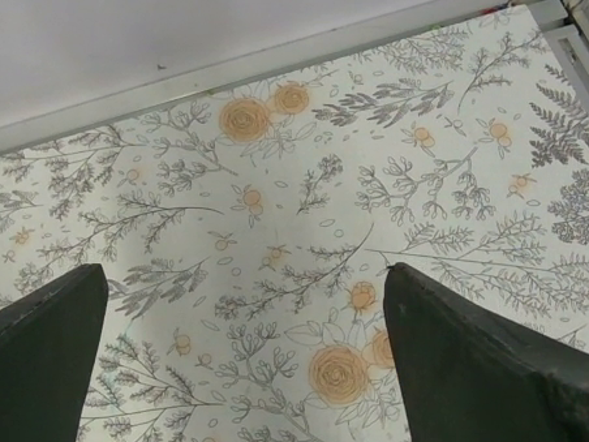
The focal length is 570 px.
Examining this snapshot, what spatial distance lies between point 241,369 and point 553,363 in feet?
1.04

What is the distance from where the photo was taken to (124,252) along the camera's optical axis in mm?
407

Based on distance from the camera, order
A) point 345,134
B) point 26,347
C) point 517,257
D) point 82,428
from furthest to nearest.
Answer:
point 345,134 → point 517,257 → point 82,428 → point 26,347

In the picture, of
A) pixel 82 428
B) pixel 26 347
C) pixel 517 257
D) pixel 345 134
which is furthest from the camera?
pixel 345 134

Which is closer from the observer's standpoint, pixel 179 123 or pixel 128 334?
pixel 128 334

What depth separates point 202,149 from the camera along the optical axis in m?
0.43

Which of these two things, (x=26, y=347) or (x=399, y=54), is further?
(x=399, y=54)

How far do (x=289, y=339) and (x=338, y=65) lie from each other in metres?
0.22

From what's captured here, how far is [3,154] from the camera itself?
0.43 metres

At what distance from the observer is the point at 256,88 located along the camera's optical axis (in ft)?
1.48

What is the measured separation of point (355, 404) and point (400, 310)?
262mm

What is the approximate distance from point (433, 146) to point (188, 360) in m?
0.24

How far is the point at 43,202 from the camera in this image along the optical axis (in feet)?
1.37

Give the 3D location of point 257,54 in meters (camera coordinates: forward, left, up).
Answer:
(0.466, 0.032, 0.139)

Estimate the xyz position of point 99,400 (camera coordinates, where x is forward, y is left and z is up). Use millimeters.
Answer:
(375, 133, -122)

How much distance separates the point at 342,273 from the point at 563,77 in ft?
0.78

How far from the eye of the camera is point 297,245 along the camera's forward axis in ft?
1.35

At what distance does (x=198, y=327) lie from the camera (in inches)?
15.42

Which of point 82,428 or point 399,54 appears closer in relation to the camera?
point 82,428

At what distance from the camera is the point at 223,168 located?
0.43 meters

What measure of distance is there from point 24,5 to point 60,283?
290 mm

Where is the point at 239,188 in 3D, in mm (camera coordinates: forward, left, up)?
(424, 43, 25)

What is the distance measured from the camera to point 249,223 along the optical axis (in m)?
0.41
